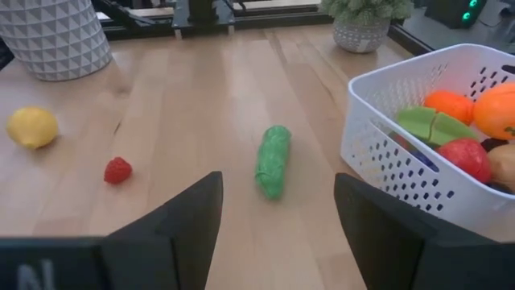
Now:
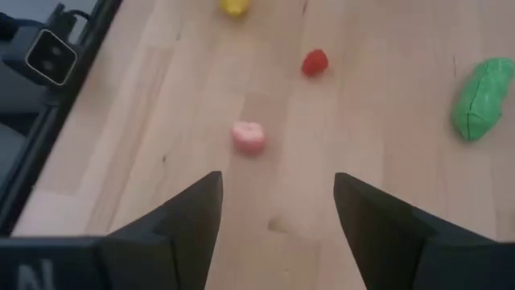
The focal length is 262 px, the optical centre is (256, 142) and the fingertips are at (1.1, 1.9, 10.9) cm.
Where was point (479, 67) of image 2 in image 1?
[264, 136]
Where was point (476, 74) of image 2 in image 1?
[263, 141]
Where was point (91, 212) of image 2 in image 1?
out of view
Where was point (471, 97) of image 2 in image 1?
[259, 160]
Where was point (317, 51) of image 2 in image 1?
[117, 160]
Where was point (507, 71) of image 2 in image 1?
[282, 134]
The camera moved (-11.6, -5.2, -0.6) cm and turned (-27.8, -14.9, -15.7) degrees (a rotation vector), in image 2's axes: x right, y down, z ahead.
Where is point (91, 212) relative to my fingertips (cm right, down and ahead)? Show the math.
Same point in image 1: out of view, so can't triangulate
Estimated depth ≈ 24.9 cm
Right of the camera ≈ -15.9 cm
Down from the camera ≈ 6.7 cm
Offset = (right, down, depth) - fingertips = (-15.9, 6.7, 24.9) - (1.1, 1.9, 10.9) = (-17.0, 4.8, 14.0) cm
Between the fingers? no
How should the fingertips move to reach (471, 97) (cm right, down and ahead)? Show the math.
Same point in image 1: (259, 160)
Lens distortion: small
With the camera's turn undone = (259, 160) rotated by (27.8, 14.9, 15.7) degrees = (346, 36)
Shift in x = 346 - 471 = -125 px
Pixels from centre = 346 - 256 = 90 px
Depth = (focal length × move right - pixels from centre × move ahead) / shift = (262 × (-11.6) - 90 × (-0.6)) / (-125) = (-3039.2 - (-54)) / (-125) = -2985.2 / (-125) = 23.9 cm
Right of the camera ≈ 19.9 cm
Down from the camera ≈ -4.1 cm
Offset = (right, down, depth) - fingertips = (19.9, -4.1, 23.9) - (1.1, 1.9, 10.9) = (18.8, -6.0, 13.0) cm
Between the fingers? no
